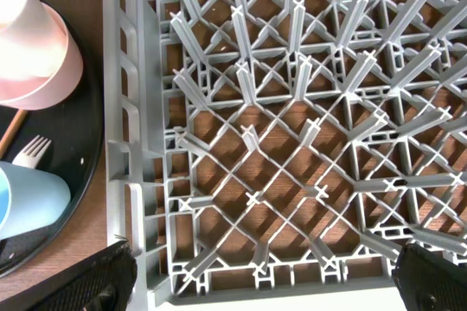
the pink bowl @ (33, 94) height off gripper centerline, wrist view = up by 1.2 centimeters
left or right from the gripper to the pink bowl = left
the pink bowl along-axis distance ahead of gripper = 19.8 centimeters
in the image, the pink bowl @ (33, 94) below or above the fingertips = above
